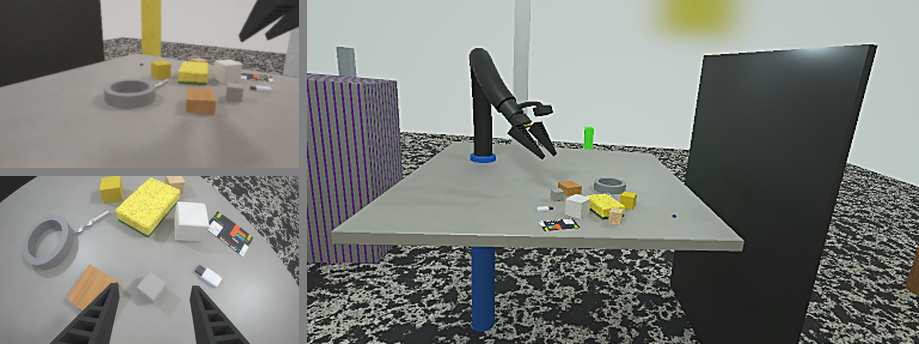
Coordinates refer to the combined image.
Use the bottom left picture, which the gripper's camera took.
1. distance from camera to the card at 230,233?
264 mm
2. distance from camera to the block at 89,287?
207 mm
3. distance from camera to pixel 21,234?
276 mm
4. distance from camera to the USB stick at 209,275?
228 mm
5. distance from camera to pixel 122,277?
238 mm
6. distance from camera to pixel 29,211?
301 mm
